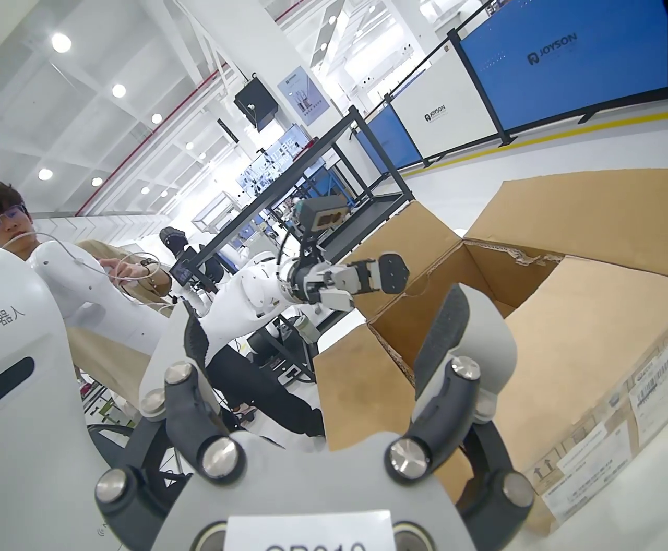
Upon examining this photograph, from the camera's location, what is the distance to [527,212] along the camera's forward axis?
0.35m

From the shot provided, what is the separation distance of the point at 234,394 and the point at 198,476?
1.09 m

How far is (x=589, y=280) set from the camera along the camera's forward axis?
237 mm

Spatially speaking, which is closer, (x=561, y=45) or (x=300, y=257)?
(x=300, y=257)

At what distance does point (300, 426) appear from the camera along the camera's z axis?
1.14 m

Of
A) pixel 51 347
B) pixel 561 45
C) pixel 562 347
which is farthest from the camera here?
pixel 561 45

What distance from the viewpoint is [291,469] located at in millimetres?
57

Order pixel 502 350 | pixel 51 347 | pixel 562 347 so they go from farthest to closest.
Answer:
1. pixel 51 347
2. pixel 562 347
3. pixel 502 350

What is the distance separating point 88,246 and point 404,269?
1.09m

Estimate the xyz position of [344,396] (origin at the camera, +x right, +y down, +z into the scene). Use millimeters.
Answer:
(23, 157, 335)

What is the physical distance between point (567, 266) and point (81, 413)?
0.62 metres

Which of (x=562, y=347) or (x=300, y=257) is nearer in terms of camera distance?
(x=562, y=347)

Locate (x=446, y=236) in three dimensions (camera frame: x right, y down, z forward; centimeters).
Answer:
(22.3, -7.8, 46.1)

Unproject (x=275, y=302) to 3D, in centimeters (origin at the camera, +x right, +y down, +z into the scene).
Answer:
(-8.9, 4.2, 44.0)

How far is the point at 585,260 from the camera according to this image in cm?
25.2

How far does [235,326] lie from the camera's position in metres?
0.49

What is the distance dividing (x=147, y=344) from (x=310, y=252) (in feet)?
1.25

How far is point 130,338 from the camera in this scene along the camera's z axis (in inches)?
18.68

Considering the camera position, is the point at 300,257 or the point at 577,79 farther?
the point at 577,79

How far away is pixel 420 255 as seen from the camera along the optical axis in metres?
0.47

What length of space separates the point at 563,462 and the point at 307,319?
1.09m

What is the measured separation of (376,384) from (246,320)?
269 mm

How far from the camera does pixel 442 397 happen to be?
0.221 ft
